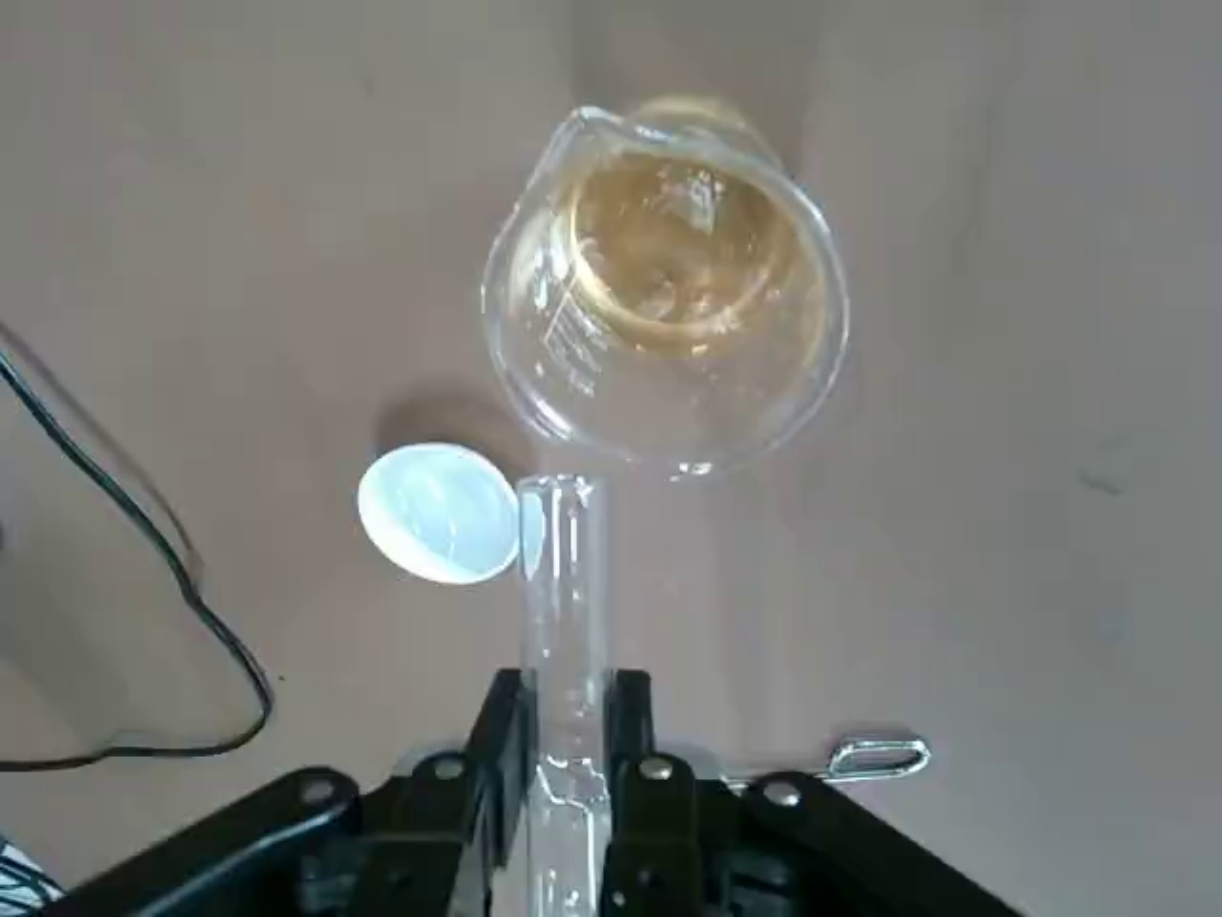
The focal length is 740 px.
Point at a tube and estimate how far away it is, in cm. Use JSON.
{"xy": [558, 595], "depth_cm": 13.8}
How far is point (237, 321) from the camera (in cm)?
28.0
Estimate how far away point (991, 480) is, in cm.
28.5
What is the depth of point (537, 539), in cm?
14.0
